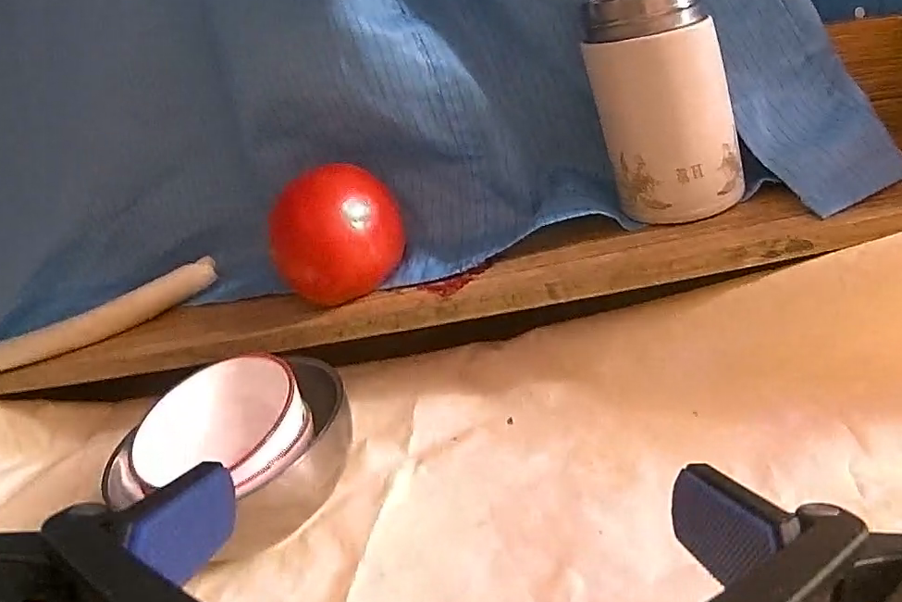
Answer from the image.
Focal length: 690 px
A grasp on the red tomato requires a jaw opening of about 0.07 meters.
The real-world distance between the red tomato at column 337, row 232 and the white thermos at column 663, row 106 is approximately 0.16 meters.
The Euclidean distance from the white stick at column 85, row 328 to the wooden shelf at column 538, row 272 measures 0.30 meters.
